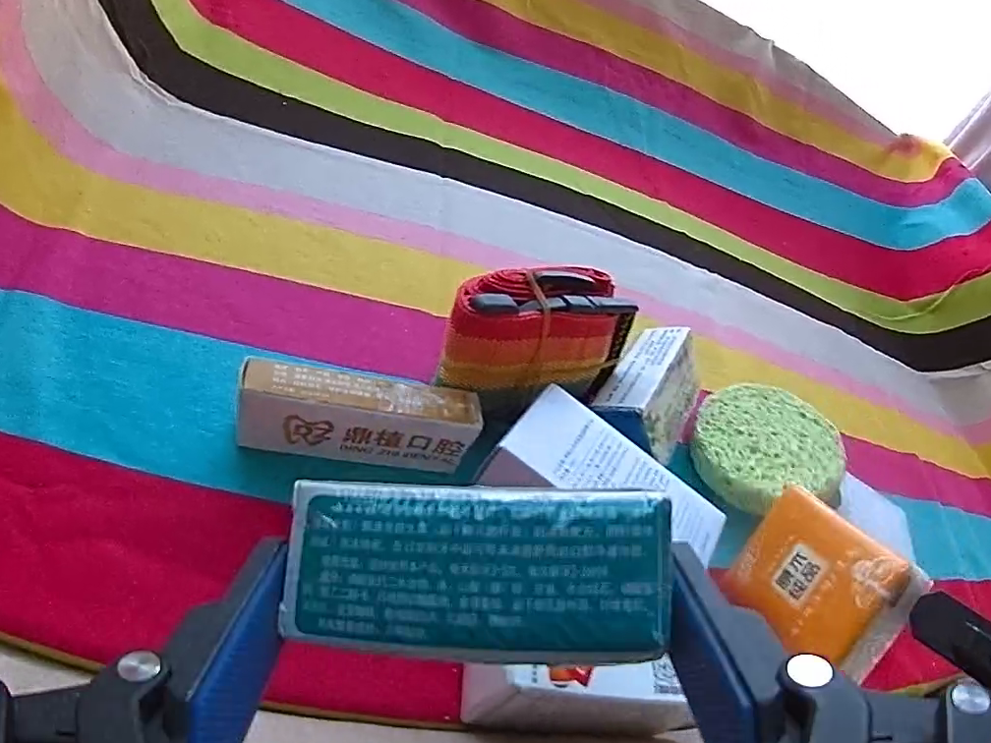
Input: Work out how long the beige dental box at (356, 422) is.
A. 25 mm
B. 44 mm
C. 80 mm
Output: C.
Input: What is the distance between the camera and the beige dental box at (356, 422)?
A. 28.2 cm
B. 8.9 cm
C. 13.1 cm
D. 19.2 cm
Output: D.
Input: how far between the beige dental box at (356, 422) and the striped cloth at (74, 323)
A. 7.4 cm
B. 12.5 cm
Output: B.
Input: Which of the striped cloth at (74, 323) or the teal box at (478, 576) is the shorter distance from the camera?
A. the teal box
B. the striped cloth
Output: A.
